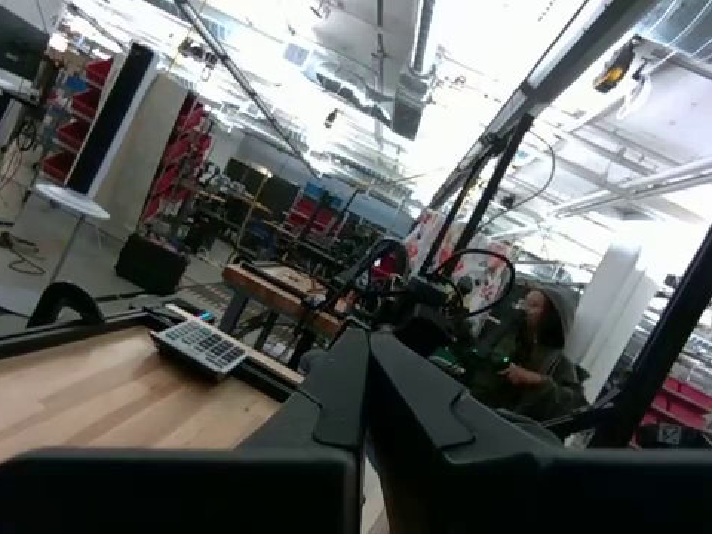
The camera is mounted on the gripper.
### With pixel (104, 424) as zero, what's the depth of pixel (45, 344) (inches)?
3.0 inches more distance.

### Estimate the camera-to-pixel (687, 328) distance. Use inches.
The depth is 29.8 inches.

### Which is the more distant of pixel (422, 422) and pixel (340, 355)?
Pixel (340, 355) is the farther one.

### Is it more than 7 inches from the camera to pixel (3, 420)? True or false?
True

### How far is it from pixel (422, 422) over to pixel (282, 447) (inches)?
It's about 0.8 inches.

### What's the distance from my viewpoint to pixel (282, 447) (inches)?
2.3 inches from the camera.

